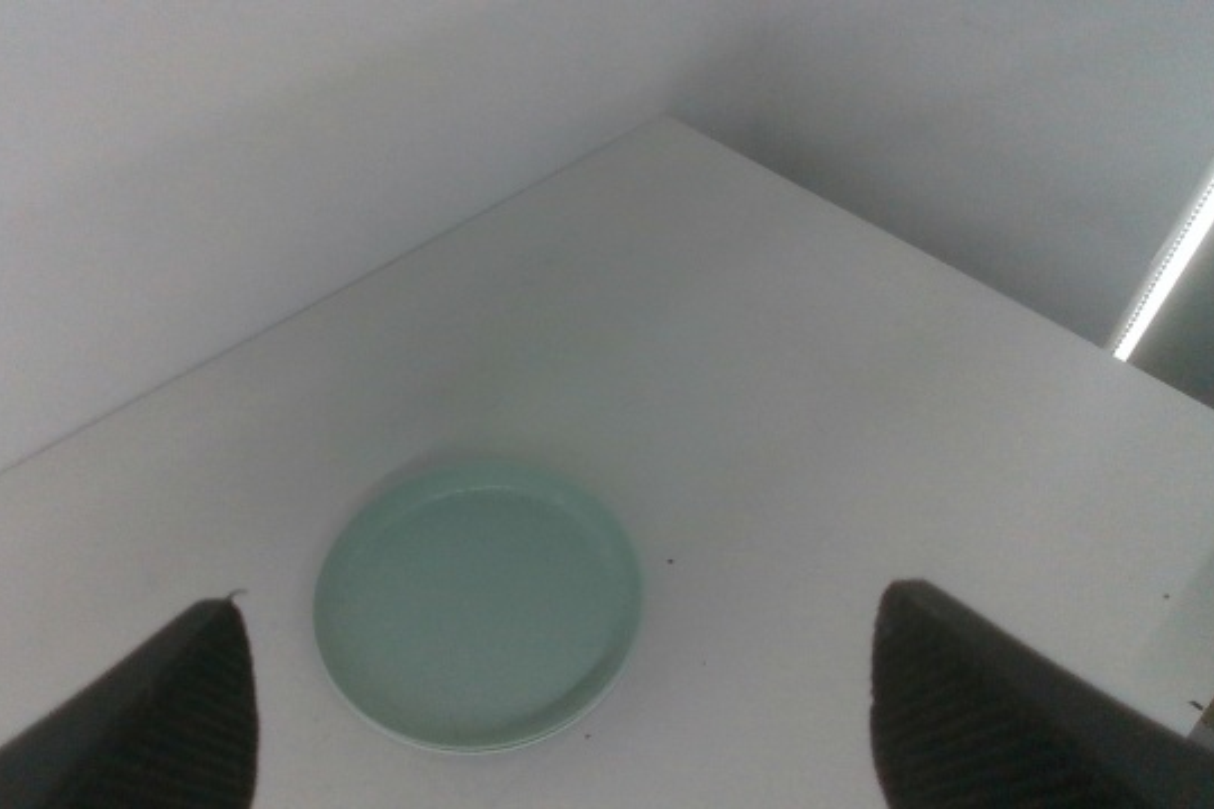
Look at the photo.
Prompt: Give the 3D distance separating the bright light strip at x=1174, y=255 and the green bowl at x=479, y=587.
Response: 59.2 centimeters

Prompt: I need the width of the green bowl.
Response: 19.1 centimeters

